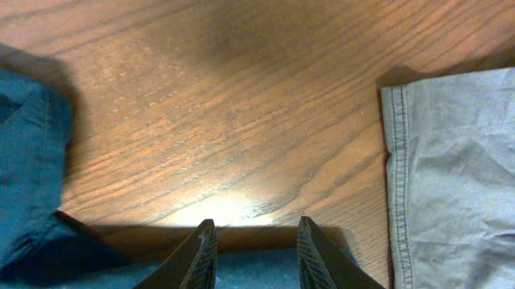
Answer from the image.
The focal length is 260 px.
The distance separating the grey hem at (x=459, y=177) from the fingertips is 0.211 meters.
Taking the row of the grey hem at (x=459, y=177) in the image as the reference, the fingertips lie below it.
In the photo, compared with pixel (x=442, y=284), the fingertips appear higher.
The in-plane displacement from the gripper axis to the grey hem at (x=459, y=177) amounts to 0.171 meters right and 0.045 meters down.
